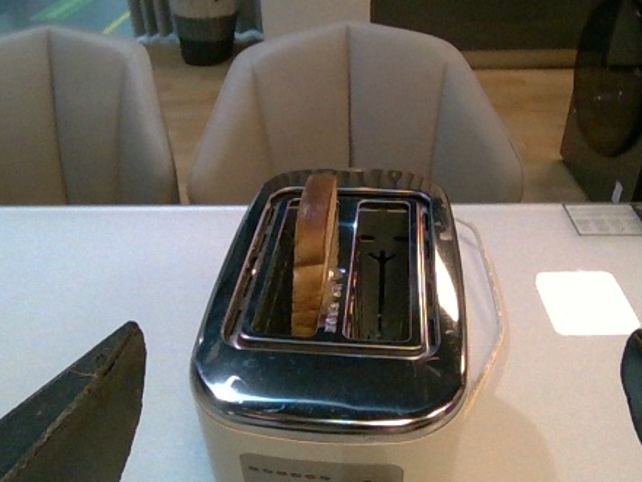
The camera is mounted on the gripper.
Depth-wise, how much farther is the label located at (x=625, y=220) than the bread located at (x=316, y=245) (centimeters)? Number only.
38.6
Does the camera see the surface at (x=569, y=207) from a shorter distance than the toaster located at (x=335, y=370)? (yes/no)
no
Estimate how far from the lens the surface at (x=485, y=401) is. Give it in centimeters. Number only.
51.6
